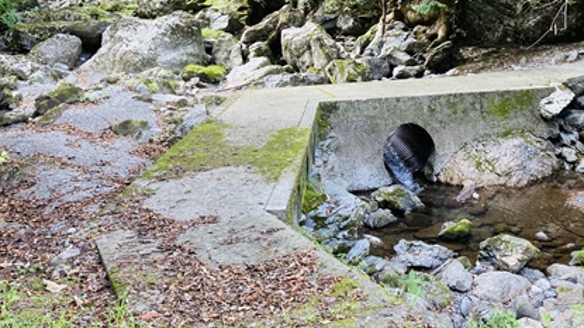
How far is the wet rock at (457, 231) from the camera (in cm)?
552.0
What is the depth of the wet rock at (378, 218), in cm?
581.2
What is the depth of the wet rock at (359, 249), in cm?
482.4
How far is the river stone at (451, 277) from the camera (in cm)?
432.4
